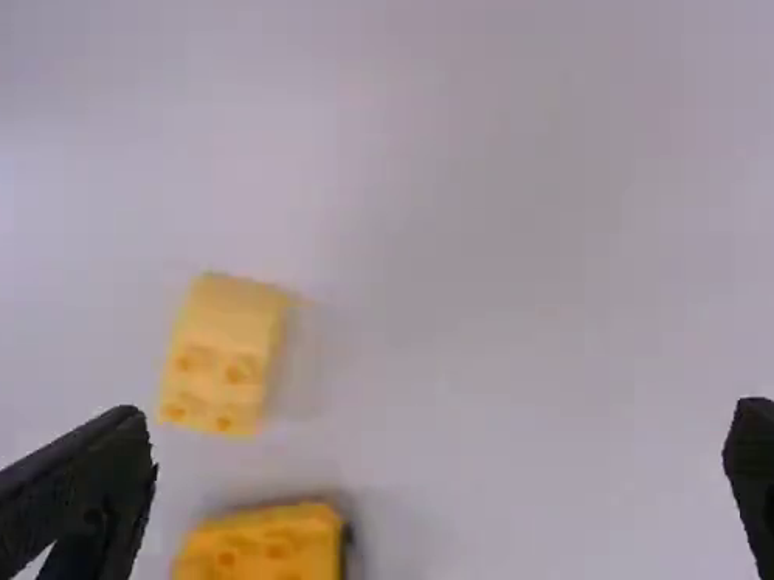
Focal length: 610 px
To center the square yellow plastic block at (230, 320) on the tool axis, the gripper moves 0.066 m to the left and 0.040 m down.
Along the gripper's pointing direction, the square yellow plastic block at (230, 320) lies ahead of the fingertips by 0.087 m.
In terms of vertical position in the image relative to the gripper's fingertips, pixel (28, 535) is further down.
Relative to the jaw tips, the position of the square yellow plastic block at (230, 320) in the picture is higher.
